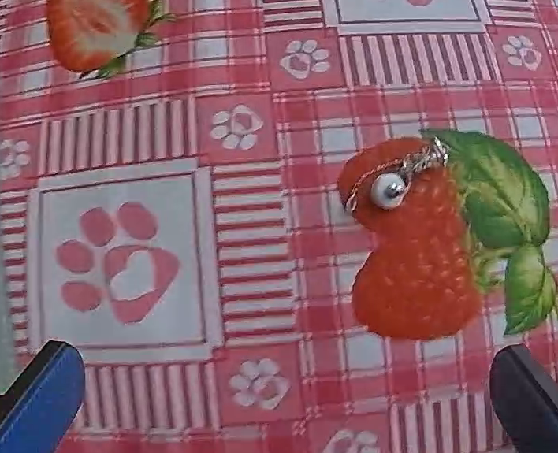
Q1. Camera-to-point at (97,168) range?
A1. Roughly 0.18m.

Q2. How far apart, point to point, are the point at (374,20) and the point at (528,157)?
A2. Roughly 0.09m.

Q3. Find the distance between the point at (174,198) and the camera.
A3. Roughly 0.18m.

